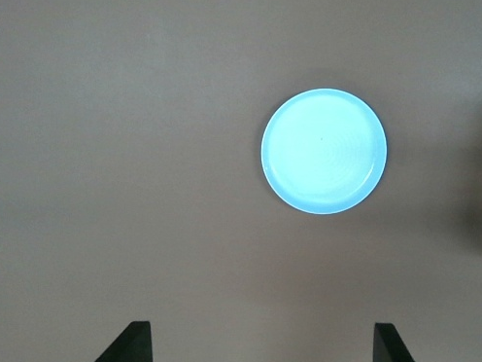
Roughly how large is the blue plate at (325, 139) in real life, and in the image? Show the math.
Actual size ~ 18.4 cm
Edges: (261, 151), (386, 151)
Size in pixels = 386 - 261 = 125 px
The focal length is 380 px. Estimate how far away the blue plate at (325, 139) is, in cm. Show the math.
Depth = focal length * actual size / size in pixels = 380 * 18.4 / 125 = 55.9 cm
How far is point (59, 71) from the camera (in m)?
0.557
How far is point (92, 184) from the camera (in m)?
0.597
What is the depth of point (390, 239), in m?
0.605
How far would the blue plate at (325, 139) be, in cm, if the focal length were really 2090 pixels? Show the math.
Depth = focal length * actual size / size in pixels = 2090 * 18.4 / 125 = 307.6 cm
